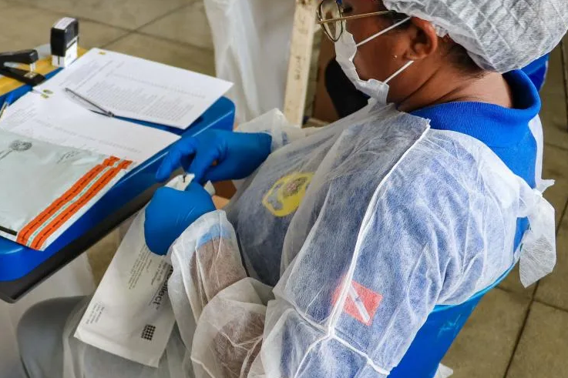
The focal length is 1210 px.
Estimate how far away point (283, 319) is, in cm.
137.8
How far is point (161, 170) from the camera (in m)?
1.66
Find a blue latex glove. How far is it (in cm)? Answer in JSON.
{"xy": [216, 155], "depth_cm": 173.7}
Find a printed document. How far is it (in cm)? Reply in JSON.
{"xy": [139, 88], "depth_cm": 187.6}
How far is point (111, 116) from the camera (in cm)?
179.9
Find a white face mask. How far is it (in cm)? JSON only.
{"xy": [354, 75], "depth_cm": 157.5}
